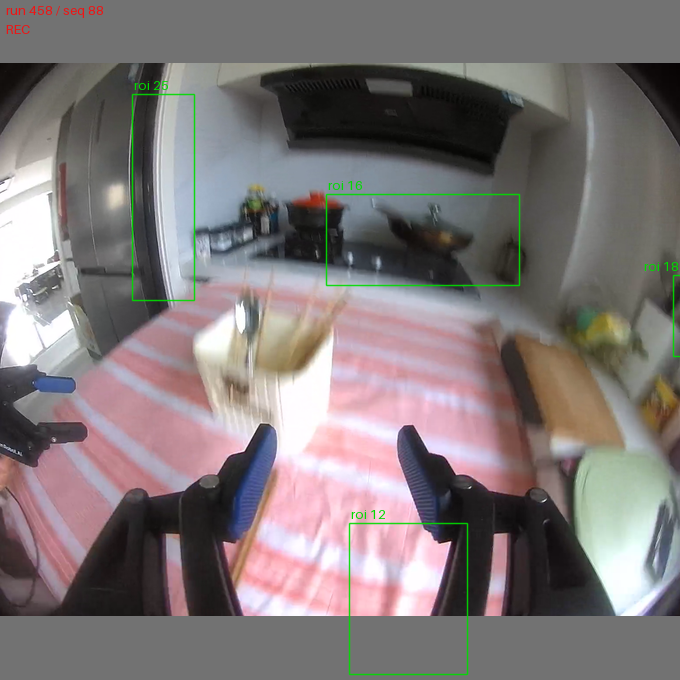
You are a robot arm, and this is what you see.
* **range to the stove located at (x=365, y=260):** 877 mm.
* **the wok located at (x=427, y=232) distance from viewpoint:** 733 mm.
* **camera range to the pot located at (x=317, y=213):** 845 mm.
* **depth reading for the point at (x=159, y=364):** 433 mm.
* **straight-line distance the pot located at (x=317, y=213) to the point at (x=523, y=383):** 791 mm.
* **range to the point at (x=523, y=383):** 407 mm.
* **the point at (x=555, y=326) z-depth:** 637 mm.
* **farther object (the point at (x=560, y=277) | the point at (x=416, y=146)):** The point at (x=416, y=146).
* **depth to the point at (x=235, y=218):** 1043 mm.
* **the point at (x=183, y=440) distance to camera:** 311 mm.
